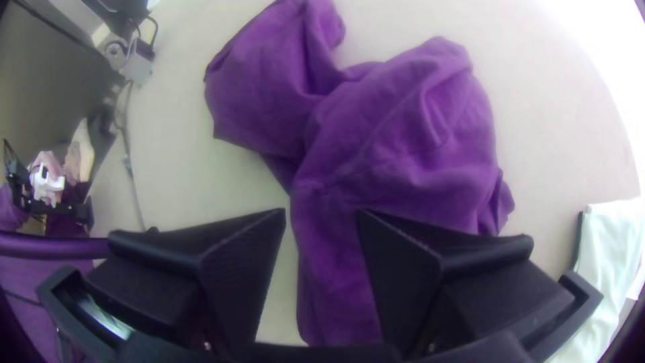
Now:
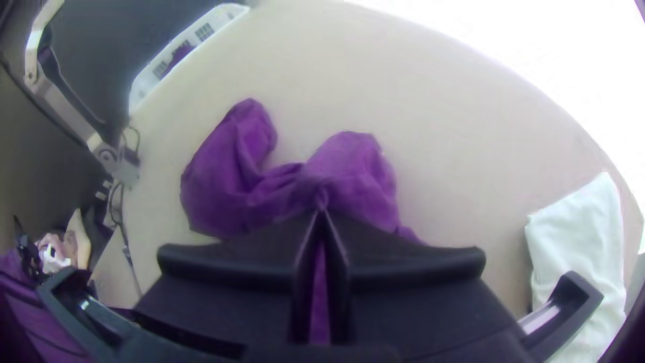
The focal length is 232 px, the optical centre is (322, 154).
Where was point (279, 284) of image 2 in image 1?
on the gripper
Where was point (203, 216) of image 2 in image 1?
[240, 119]
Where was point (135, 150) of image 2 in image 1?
[150, 43]
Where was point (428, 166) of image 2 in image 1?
[516, 113]
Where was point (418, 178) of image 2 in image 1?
[506, 123]
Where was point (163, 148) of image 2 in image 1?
[186, 38]
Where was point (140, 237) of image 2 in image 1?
[146, 145]
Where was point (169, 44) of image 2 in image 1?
out of view
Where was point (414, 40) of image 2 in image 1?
out of view
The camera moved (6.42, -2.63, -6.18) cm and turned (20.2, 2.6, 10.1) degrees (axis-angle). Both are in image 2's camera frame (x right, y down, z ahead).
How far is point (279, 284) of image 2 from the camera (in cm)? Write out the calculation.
Same point in image 1: it moves with the camera, so can't triangulate
Estimated depth ≈ 3.7 cm
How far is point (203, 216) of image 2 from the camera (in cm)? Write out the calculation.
Same point in image 1: (240, 119)
Lens distortion: too large to triangulate
Estimated depth ≈ 22.5 cm
